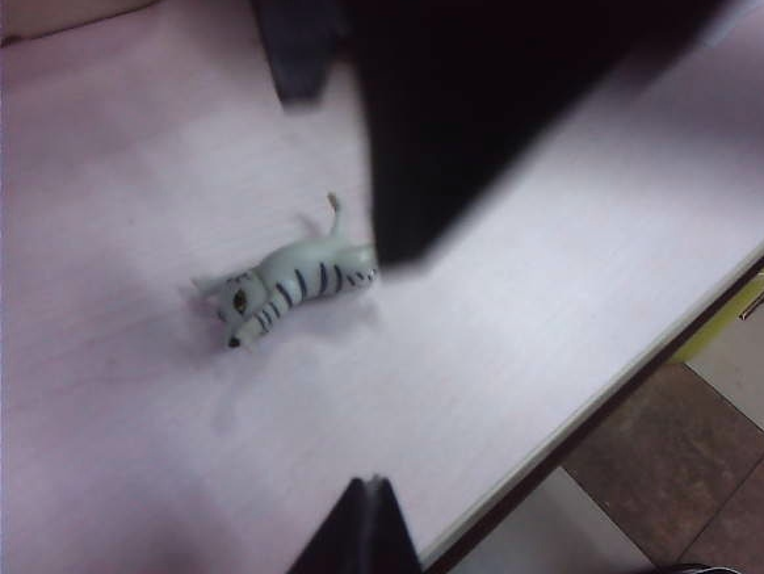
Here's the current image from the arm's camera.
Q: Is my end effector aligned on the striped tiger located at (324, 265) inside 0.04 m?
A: Yes
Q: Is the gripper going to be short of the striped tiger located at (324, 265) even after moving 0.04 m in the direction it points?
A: Yes
